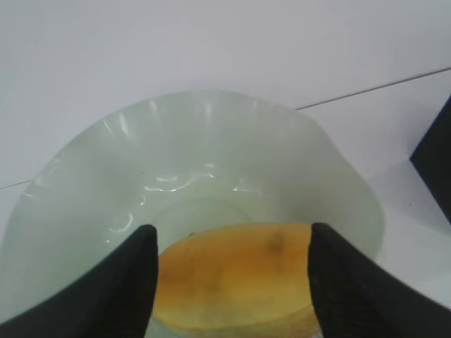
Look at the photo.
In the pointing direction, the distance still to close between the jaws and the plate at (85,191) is 105 millimetres.
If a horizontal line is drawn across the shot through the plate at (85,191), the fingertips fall below it.
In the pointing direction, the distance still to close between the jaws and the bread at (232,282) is 34 millimetres.
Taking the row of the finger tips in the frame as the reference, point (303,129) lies above it.
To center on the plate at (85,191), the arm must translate left.
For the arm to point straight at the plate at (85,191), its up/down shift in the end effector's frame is 31 millimetres down.
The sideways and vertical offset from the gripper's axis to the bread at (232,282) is 1 millimetre right and 44 millimetres down.
